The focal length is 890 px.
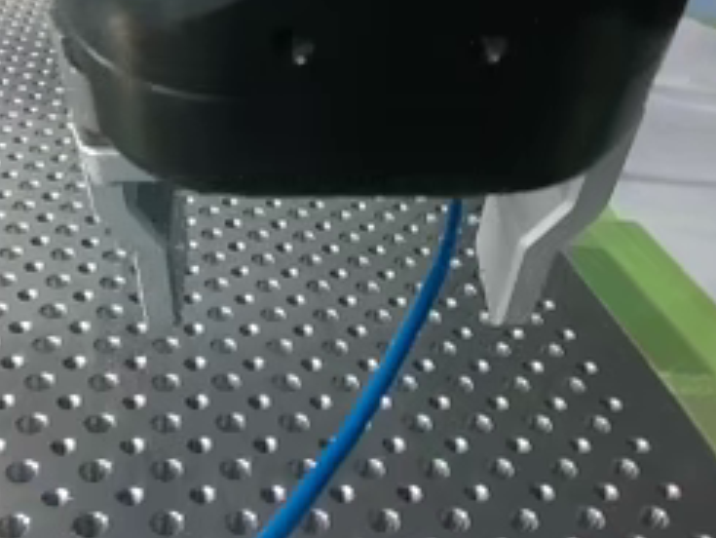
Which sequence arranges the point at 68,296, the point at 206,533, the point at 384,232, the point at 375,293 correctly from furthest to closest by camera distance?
the point at 384,232
the point at 375,293
the point at 68,296
the point at 206,533

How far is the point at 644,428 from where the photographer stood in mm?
301

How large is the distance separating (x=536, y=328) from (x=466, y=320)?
0.086ft

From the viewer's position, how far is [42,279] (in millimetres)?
324

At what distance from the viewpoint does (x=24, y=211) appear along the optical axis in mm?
366

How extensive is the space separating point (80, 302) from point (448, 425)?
137 mm

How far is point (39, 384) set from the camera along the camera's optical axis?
0.906 feet

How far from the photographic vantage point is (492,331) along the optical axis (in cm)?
33.6

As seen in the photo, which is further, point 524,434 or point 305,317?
point 305,317

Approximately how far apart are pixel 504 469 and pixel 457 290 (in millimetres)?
99

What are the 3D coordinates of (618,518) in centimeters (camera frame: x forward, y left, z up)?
(26.2, -7.3, -7.1)

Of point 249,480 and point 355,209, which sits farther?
point 355,209

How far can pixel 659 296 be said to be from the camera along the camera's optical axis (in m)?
0.379

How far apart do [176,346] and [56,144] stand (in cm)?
17.9

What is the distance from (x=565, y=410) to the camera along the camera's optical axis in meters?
0.302

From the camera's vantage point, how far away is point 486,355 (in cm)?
32.3

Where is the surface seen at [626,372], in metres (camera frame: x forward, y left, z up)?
(0.327, -0.094, -0.037)

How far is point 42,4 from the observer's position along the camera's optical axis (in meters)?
0.622

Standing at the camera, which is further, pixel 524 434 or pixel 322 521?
pixel 524 434

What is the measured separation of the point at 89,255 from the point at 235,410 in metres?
0.107

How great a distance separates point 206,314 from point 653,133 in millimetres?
365

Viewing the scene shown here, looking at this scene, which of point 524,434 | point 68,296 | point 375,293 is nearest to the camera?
point 524,434

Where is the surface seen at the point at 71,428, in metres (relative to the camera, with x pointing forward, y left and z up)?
(0.258, 0.085, -0.048)
